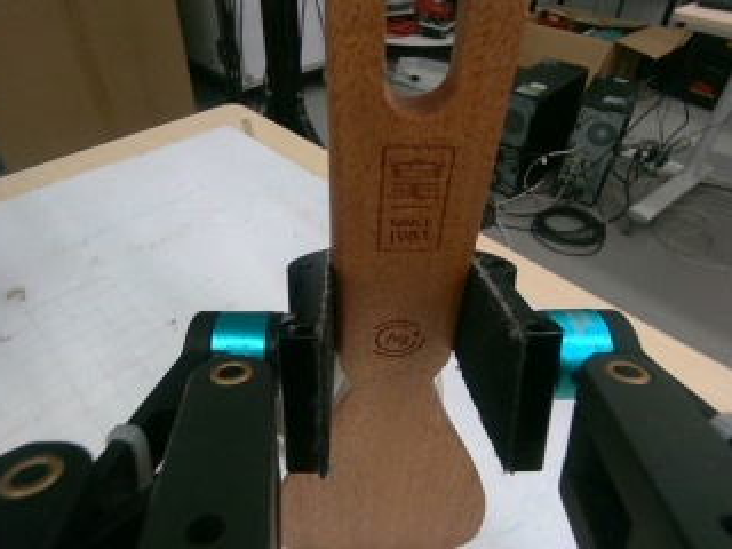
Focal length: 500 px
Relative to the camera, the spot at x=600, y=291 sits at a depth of 1.41 m.
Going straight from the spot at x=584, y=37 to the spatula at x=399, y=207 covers 2.56 m.
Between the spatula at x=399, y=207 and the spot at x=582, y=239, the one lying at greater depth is the spot at x=582, y=239.
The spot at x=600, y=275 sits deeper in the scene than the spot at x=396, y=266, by 1.37 m.
